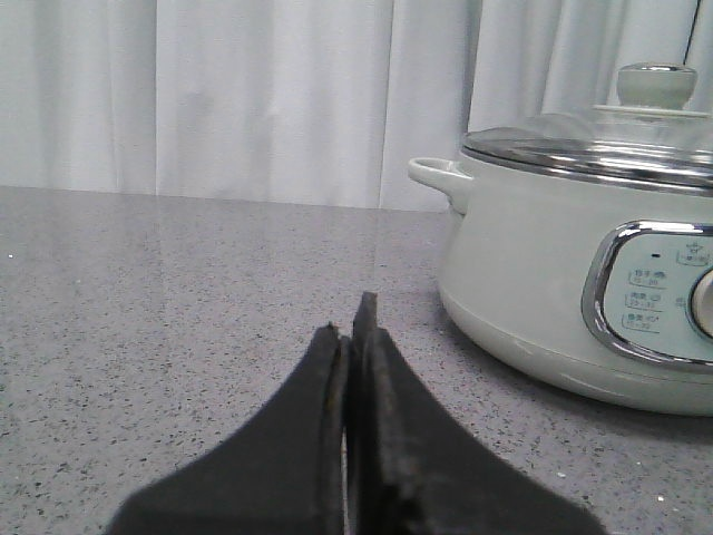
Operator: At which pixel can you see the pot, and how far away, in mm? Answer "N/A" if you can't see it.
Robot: x=580, y=280, 292 mm
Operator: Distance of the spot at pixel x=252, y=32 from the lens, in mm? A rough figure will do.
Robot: approximately 729 mm
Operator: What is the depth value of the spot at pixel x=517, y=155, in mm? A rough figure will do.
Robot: approximately 314 mm
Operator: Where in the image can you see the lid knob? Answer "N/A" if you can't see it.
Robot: x=657, y=85
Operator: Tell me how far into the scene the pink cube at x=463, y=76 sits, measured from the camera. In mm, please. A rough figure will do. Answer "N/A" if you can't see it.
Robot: N/A
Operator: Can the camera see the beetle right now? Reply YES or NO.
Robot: NO
